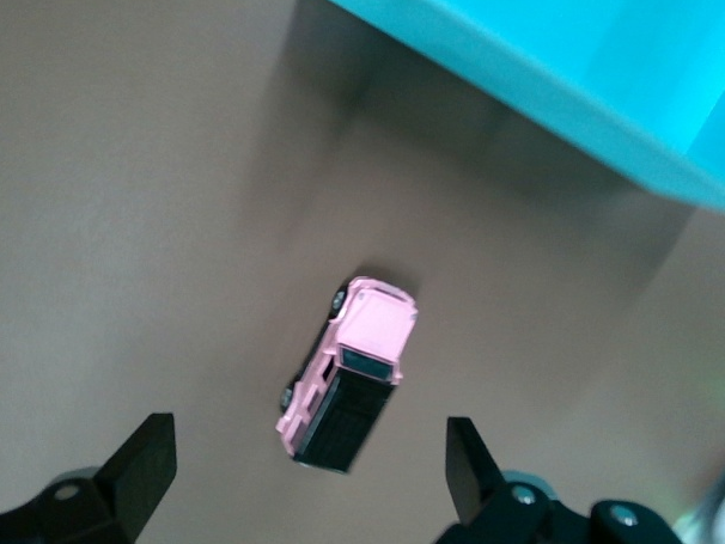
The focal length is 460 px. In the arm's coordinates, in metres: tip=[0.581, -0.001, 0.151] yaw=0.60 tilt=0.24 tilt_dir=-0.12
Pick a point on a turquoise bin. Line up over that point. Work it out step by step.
Turquoise bin: at (609, 56)
Spot straight below the gripper: (284, 286)
Gap right in the picture ≈ 0.230 m
Gap up in the picture ≈ 0.148 m
Picture right, in the arm's axes = (cos(yaw), sin(yaw)) = (cos(0.60), sin(0.60)) = (0.825, 0.565)
Picture up, in the arm's axes = (-sin(yaw), cos(yaw)) = (-0.565, 0.825)
Move = gap right * picture right + gap up * picture up = 0.230 * (0.825, 0.565) + 0.148 * (-0.565, 0.825) = (0.106, 0.252) m
Target = tip + move = (0.581, -0.001) + (0.106, 0.252) = (0.687, 0.251) m
Length of the move = sqrt(0.106^2 + 0.252^2) = 0.273 m
Lined up before moving (within 0.02 m)? 0.273 >= 0.02, so no
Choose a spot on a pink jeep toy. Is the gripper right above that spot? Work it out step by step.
Pink jeep toy: at (333, 401)
Spot straight below the gripper: (284, 286)
Gap right in the picture ≈ 0.024 m
Gap up in the picture ≈ -0.064 m
Picture right, in the arm's axes = (cos(yaw), sin(yaw)) = (cos(0.60), sin(0.60)) = (0.825, 0.565)
Picture up, in the arm's axes = (-sin(yaw), cos(yaw)) = (-0.565, 0.825)
Move = gap right * picture right + gap up * picture up = 0.024 * (0.825, 0.565) + (-0.064) * (-0.565, 0.825) = (0.056, -0.039) m
Target = tip + move = (0.581, -0.001) + (0.056, -0.039) = (0.637, -0.040) m
Length of the move = sqrt(0.056^2 + (-0.039)^2) = 0.068 m
Lined up (within 0.02 m)? 0.068 >= 0.02, so no
